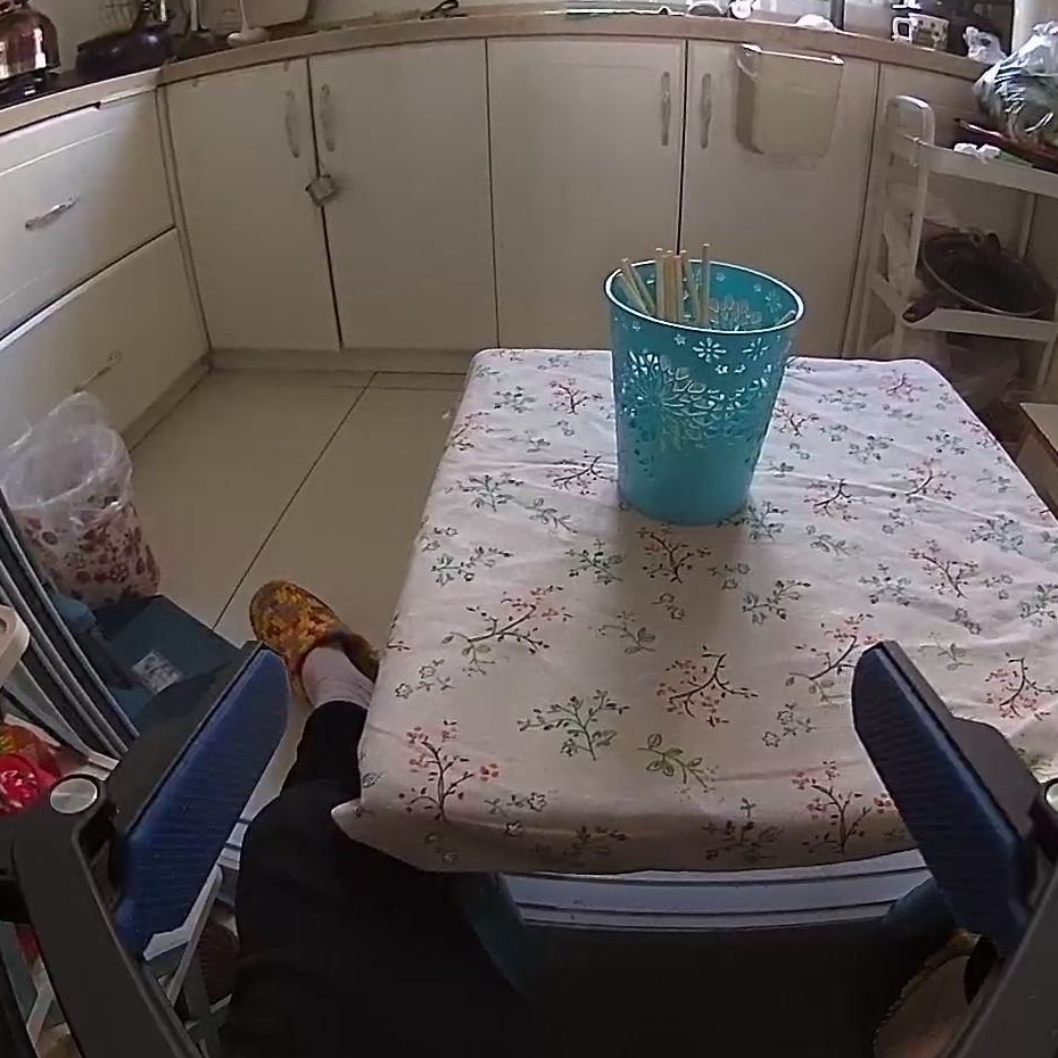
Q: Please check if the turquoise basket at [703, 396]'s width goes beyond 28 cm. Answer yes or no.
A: No
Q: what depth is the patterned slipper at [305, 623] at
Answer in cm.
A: 82.2 cm
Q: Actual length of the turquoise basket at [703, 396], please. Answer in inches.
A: 7.8 in
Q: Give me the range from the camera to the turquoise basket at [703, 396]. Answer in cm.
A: 43.6 cm
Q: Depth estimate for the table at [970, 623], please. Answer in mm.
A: 403 mm
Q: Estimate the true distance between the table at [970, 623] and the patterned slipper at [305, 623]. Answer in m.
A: 0.738 m
